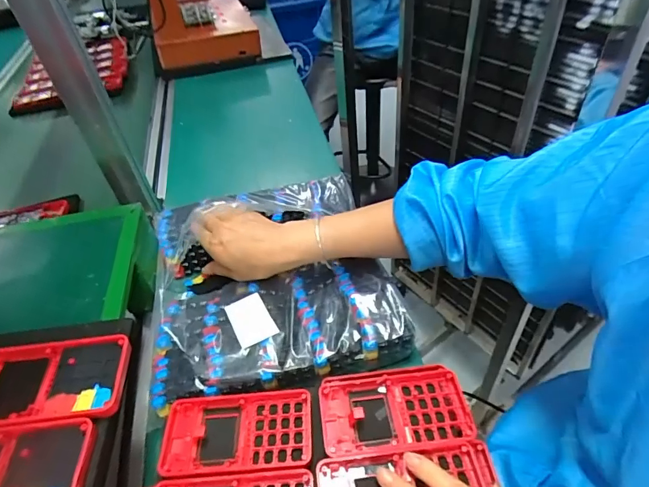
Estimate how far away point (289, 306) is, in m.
0.501
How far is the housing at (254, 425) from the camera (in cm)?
34.8
